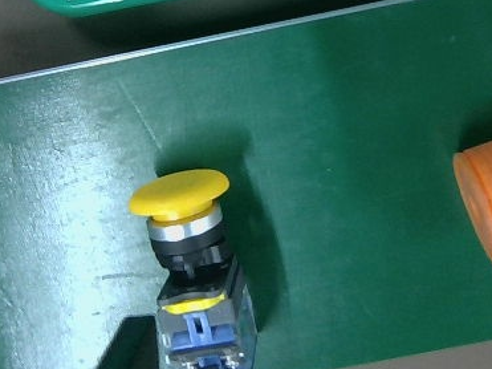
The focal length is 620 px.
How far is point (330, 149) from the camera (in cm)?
24.8
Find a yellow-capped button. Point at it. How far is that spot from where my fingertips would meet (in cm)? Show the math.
Where the fingertips would meet: at (341, 325), depth ≈ 16.0 cm
Yellow-capped button: at (177, 197), depth ≈ 23.2 cm
Ahead = object depth - fingertip depth = 23.2 - 16.0 = 7.2 cm
Right of the fingertips ≈ -5.6 cm
Down from the fingertips ≈ -2.3 cm
Total distance = √(ahead² + right² + down²) = √(7.2² + (-5.6)² + (-2.3)²) = 9.4 cm
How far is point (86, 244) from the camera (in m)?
0.256
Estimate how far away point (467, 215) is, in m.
0.253
